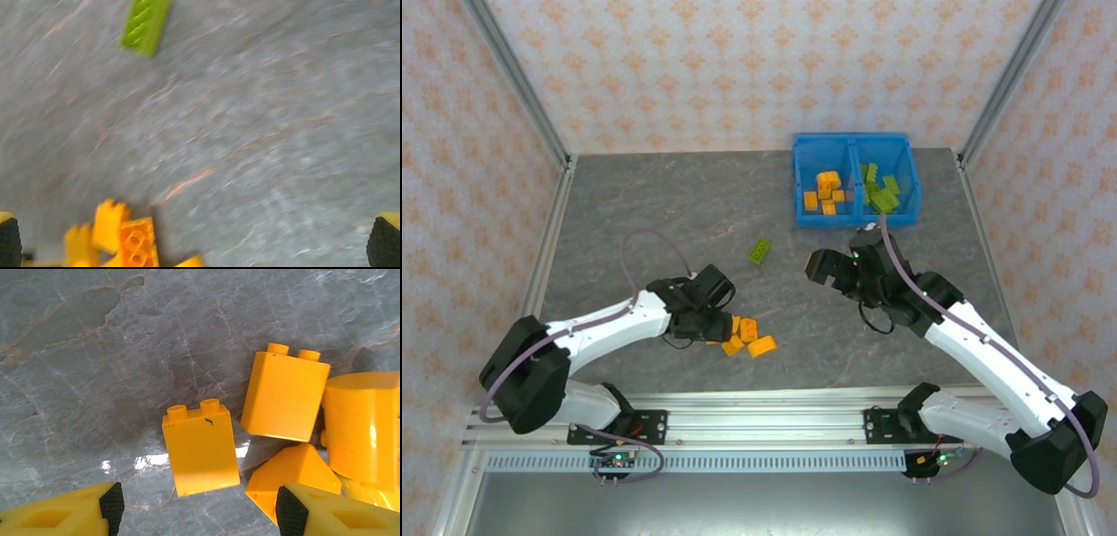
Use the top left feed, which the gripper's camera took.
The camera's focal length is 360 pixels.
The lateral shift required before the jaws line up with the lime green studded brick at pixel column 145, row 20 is 5 centimetres to the left.
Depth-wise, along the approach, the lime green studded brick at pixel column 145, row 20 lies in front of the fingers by 28 centimetres.
